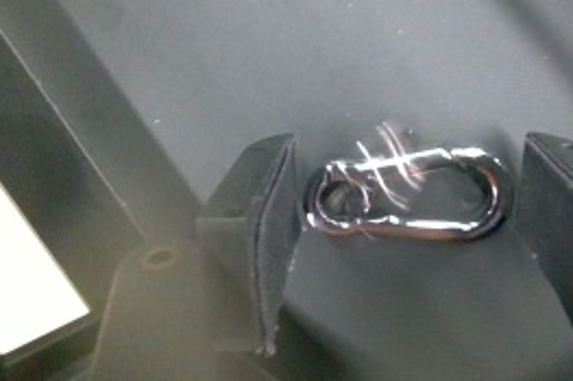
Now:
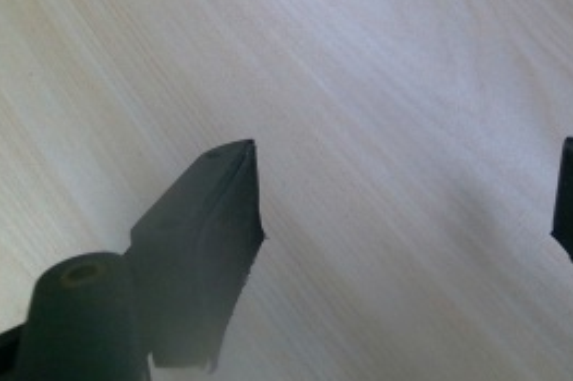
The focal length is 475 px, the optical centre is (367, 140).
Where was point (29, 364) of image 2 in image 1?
on the gripper
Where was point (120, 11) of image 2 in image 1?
out of view
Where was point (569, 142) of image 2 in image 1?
on the gripper
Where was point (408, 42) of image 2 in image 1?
out of view
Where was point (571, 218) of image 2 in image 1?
on the gripper
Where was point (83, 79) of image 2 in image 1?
out of view
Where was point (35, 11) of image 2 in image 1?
out of view
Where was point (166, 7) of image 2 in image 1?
out of view
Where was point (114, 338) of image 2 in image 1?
on the gripper
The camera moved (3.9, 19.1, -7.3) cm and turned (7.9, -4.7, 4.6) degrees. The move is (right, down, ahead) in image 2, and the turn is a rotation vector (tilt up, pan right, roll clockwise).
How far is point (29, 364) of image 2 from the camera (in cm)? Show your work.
Match in image 1: it moves with the camera, so can't triangulate
Depth ≈ 5.1 cm
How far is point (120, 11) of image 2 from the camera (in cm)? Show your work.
Match in image 1: out of view, so can't triangulate
Depth ≈ 17.7 cm
